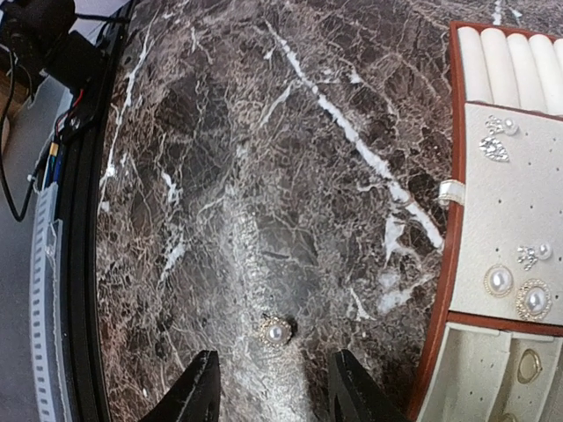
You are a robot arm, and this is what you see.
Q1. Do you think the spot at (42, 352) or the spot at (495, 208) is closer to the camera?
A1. spot at (495, 208)

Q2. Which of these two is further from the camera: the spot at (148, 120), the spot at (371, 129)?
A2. spot at (148, 120)

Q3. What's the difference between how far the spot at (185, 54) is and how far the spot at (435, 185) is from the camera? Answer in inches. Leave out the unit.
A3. 4.5

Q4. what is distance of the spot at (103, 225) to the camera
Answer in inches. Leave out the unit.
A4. 8.4

